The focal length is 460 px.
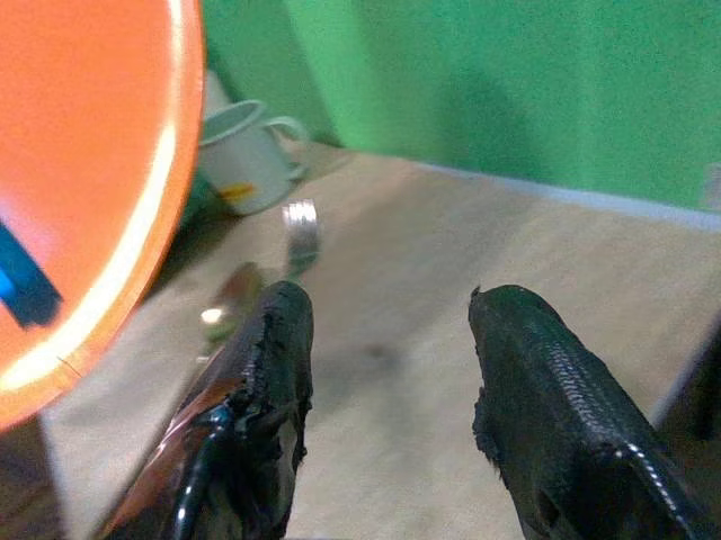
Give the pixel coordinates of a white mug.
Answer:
[242,153]

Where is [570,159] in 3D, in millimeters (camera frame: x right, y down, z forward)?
(124, -64, 270)

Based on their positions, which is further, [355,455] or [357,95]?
[357,95]

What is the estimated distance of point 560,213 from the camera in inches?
10.65

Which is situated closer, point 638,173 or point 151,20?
point 151,20

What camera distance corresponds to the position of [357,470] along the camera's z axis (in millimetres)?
196

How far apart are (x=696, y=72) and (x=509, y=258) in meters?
0.12

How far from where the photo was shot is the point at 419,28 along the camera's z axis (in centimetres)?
28.7

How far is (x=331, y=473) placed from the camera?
0.20 meters

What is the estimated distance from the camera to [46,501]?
25.2 centimetres

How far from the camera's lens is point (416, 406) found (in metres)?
0.21

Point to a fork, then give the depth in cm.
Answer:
(301,225), 36.2 cm

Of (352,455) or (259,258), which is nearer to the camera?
(352,455)

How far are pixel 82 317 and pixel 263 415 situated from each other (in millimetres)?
128

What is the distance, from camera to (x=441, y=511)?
17.1 centimetres

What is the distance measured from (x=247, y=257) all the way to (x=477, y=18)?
232 millimetres

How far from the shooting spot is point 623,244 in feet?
0.78

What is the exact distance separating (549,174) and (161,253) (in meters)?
0.24

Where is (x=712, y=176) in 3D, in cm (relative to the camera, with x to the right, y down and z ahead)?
(16.9, -4.3, 21.8)
